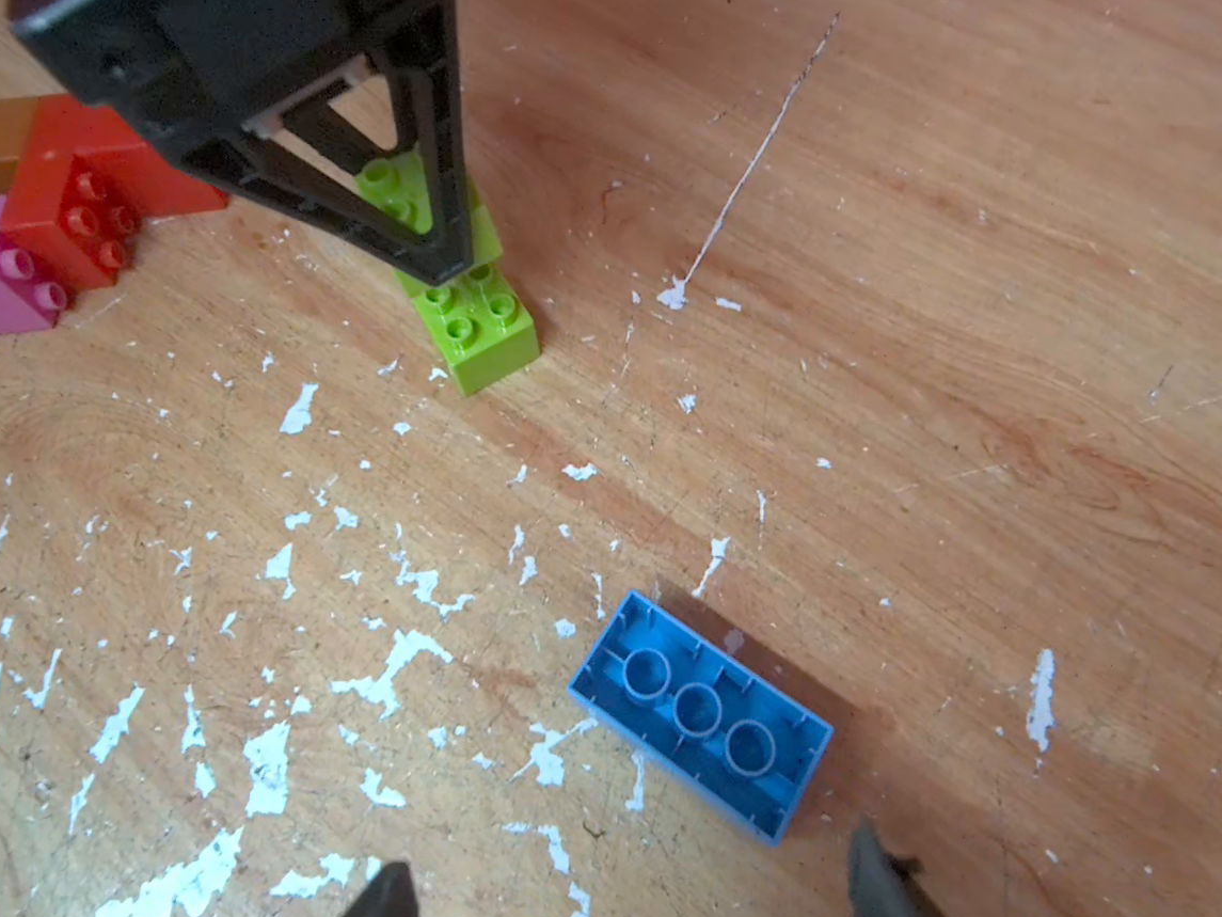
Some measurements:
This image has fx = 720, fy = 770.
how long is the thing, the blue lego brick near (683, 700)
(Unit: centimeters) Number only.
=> 7.4
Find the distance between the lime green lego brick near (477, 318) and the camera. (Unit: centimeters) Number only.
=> 26.3
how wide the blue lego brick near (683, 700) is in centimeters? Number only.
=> 3.6
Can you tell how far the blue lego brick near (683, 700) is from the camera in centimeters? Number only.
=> 21.8
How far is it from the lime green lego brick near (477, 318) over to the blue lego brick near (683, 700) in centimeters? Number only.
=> 14.6
